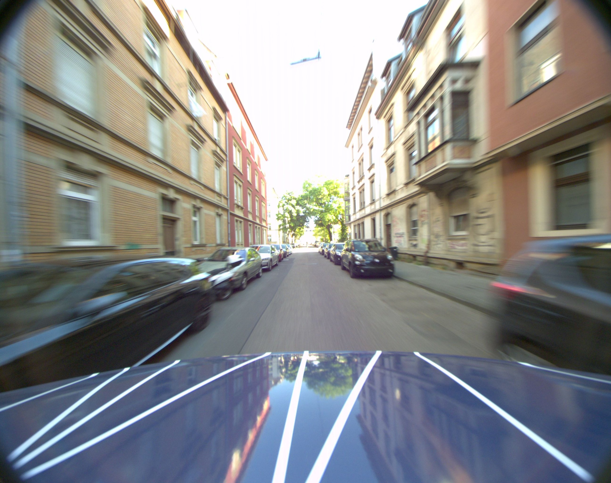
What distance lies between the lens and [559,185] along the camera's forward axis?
5.32 metres

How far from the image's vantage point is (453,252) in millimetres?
8832

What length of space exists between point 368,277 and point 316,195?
2067 inches

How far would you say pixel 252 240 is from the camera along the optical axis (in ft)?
77.3

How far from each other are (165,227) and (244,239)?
35.7ft

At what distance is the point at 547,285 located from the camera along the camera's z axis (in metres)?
1.79

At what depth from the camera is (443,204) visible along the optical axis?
9316mm

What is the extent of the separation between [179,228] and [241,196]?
10.7m

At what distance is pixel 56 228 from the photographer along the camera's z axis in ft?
16.6

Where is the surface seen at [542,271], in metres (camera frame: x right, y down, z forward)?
(2.06, 0.24, 1.87)

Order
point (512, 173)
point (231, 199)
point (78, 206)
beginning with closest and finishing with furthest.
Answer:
1. point (78, 206)
2. point (512, 173)
3. point (231, 199)

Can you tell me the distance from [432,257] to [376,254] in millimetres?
3299

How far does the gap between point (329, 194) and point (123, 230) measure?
55816 millimetres

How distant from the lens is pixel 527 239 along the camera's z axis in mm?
5960

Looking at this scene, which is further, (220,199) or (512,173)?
(220,199)

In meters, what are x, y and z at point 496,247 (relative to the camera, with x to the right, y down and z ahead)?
(6.03, 0.11, 6.83)

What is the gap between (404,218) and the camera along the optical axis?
43.7ft

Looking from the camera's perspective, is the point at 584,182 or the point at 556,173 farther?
the point at 556,173

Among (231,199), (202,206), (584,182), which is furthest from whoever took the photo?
(231,199)

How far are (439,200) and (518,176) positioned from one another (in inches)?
129

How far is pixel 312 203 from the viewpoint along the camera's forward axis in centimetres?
5915

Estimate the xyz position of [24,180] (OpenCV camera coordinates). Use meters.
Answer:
(-5.95, -1.34, 4.52)

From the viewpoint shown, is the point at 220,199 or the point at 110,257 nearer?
the point at 110,257
